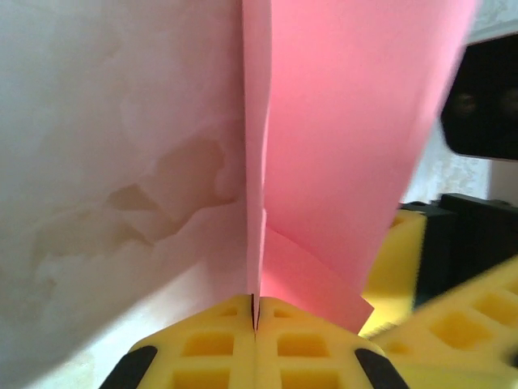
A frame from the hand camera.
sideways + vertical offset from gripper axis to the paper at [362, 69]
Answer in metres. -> right by 0.035; up by 0.064
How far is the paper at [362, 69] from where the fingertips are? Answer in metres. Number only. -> 0.085
